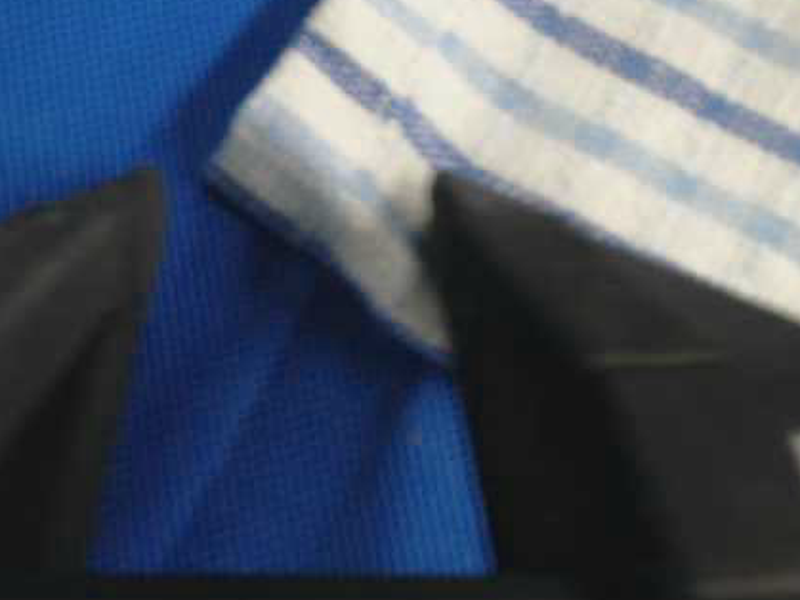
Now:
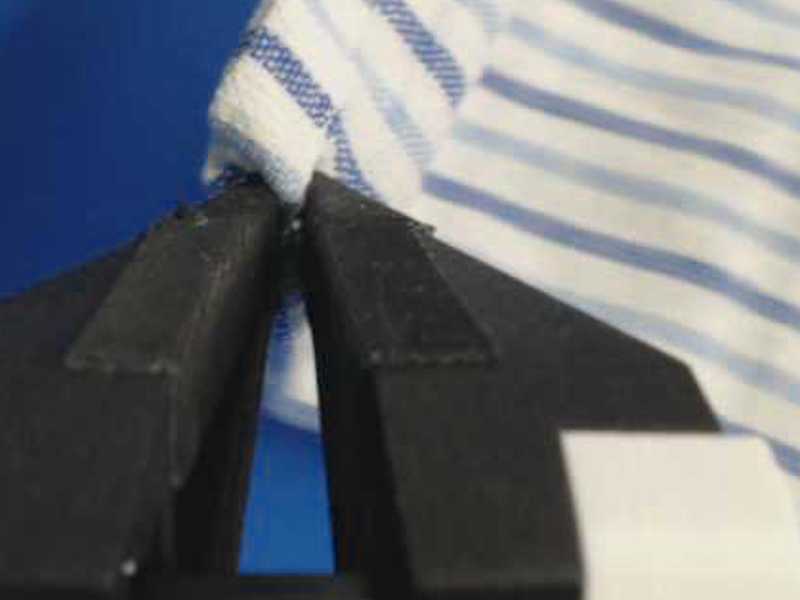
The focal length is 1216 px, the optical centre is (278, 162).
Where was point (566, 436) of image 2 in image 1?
on the gripper
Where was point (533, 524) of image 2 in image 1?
on the gripper
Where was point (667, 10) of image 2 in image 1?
out of view
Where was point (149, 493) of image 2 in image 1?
on the gripper
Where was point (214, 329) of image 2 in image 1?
on the gripper
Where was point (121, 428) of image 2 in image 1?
on the gripper
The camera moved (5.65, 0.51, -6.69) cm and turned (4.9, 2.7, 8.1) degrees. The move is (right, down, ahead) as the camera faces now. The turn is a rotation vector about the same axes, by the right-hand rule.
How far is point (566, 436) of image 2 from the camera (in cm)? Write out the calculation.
Match in image 1: it moves with the camera, so can't triangulate
Depth by eye ≈ 7.8 cm
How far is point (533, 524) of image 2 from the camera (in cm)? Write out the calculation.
Match in image 1: it moves with the camera, so can't triangulate
Depth by eye ≈ 7.1 cm
